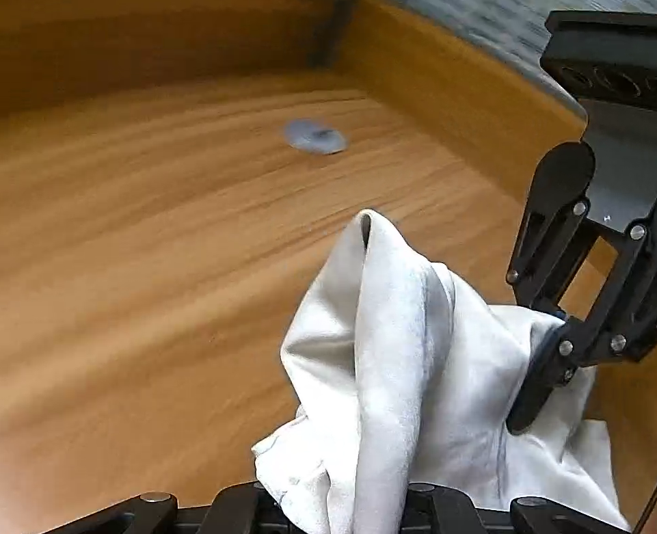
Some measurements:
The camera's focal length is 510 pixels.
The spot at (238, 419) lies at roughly 249 mm from the camera.
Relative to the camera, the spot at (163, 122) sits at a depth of 448 mm.
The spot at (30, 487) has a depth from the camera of 184 mm.
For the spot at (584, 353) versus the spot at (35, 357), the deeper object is the spot at (35, 357).
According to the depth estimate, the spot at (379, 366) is 102 mm from the camera.
